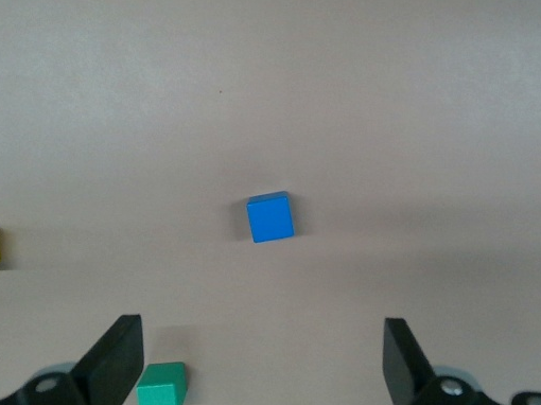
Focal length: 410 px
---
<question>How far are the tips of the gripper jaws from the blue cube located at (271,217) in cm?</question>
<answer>33.1cm.</answer>
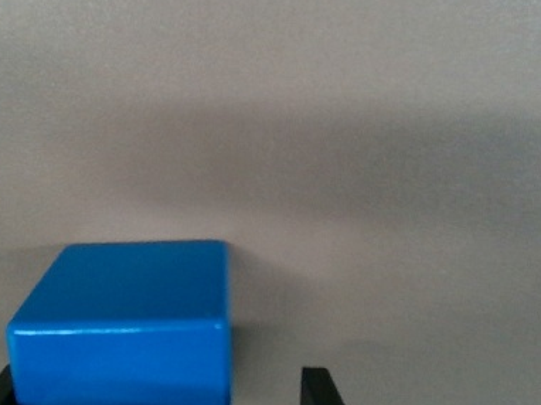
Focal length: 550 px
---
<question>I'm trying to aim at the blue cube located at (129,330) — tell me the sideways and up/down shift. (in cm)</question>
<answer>0.7cm left and 3.3cm up, then it's aligned.</answer>
